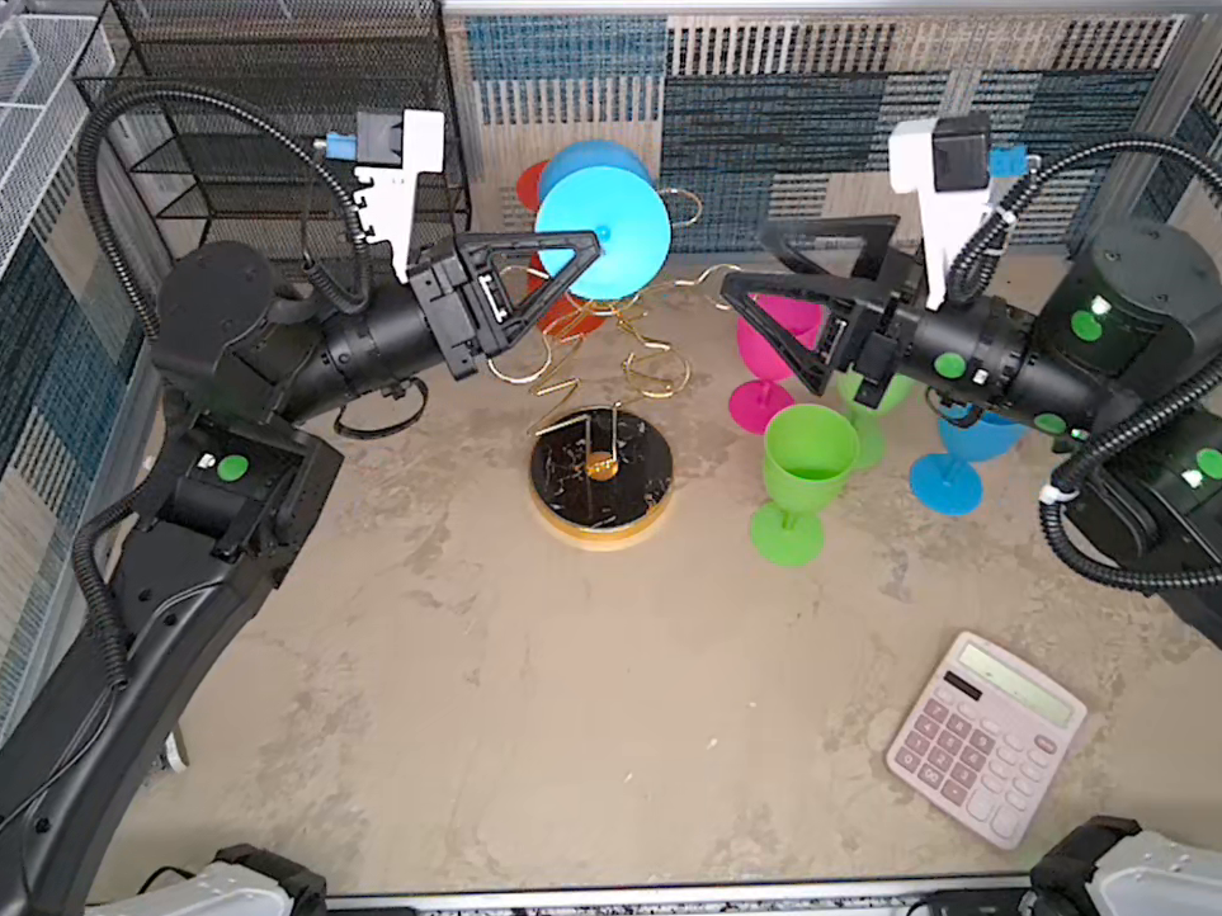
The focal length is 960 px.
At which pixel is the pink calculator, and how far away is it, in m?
(982, 709), 0.845 m
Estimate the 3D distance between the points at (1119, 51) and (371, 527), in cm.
95.2
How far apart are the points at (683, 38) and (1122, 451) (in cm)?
69.6
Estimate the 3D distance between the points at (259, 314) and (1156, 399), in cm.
41.2
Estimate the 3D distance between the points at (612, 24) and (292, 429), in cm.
67.4
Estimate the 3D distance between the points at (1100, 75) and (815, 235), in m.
0.71
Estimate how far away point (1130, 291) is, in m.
0.42
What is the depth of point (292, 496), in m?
0.49
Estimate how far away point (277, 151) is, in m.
1.12
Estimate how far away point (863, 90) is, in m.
1.09
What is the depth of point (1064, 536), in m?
0.47
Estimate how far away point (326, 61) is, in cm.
104.6
